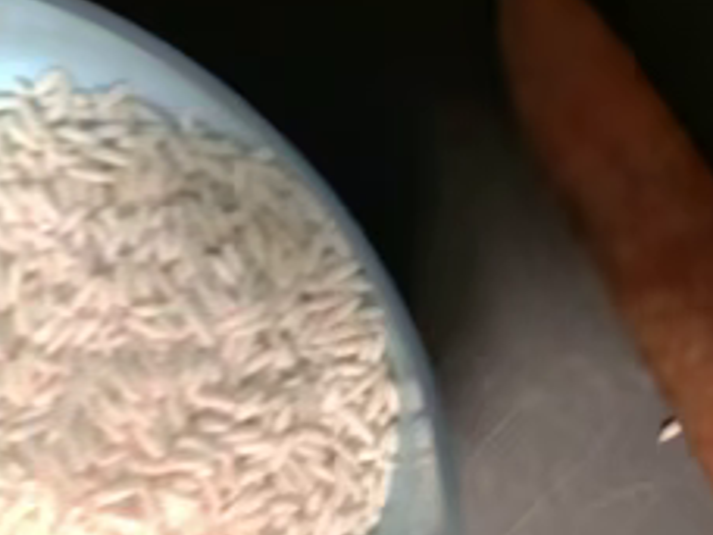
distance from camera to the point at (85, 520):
5.7 in.
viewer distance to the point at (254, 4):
5.6 in.
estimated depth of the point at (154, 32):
5.8 in.
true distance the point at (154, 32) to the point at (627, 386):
3.3 in.
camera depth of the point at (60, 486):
5.6 in.
